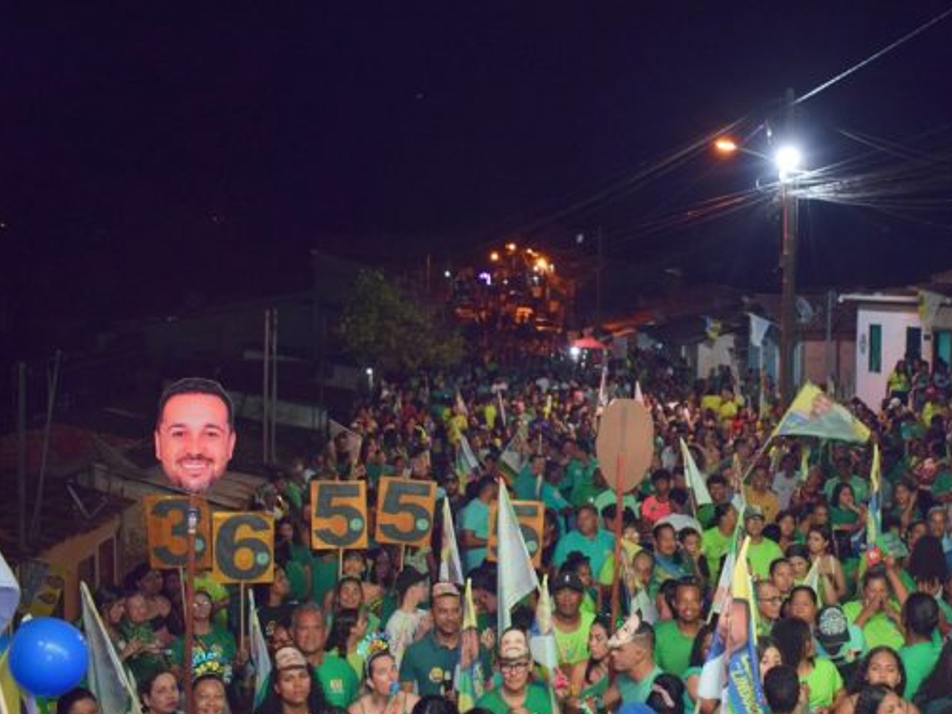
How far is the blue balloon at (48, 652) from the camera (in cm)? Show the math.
Opposite edges: (48, 616), (48, 698)
True size ≈ 28.7 cm
Size in the image = 698 - 616 = 82 px
Focal length ≈ 1300 px
Depth = focal length × true size / size in the image = 1300 × 28.7 / 82 = 455.0 cm
